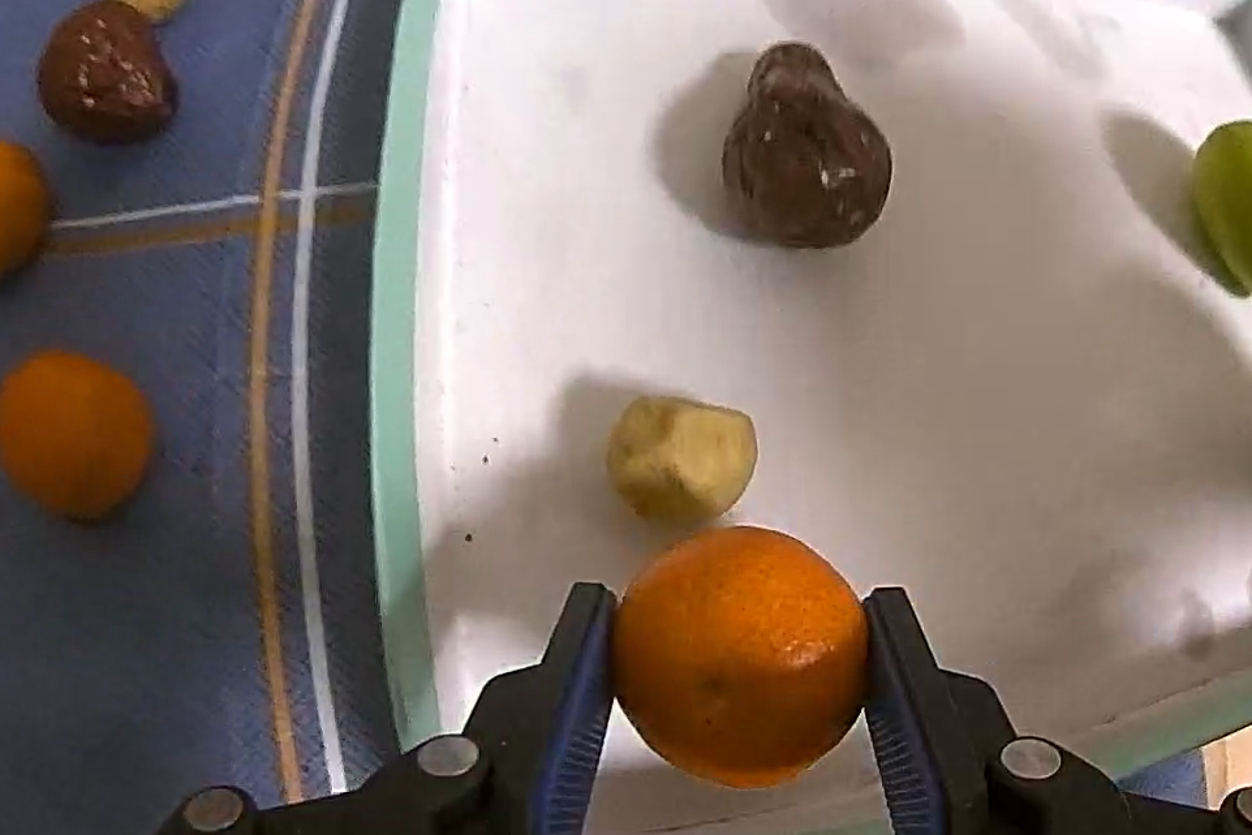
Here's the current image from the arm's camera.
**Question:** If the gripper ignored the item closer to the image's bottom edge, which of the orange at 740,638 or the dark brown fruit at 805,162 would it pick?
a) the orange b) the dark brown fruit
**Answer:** b

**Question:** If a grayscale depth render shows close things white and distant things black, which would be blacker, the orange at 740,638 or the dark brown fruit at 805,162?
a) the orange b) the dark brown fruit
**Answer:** b

